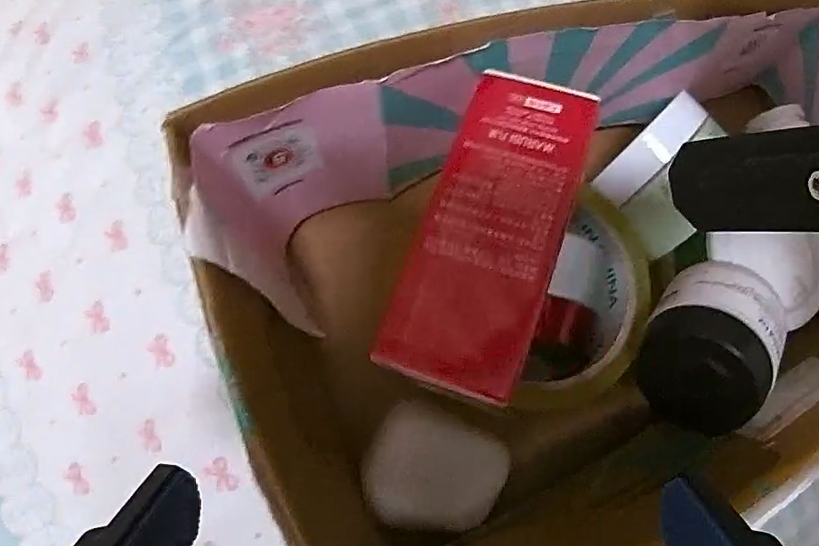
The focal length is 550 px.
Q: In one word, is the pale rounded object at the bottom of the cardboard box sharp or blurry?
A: blurry
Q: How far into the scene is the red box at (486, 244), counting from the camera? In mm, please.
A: Around 144 millimeters
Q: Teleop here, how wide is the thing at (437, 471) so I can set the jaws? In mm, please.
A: Around 50 millimeters
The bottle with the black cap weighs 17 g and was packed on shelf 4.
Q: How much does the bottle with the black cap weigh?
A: 17 g
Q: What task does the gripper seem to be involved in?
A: picking items from a box
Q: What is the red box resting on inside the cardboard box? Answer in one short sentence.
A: The red box is resting on a roll of tape.
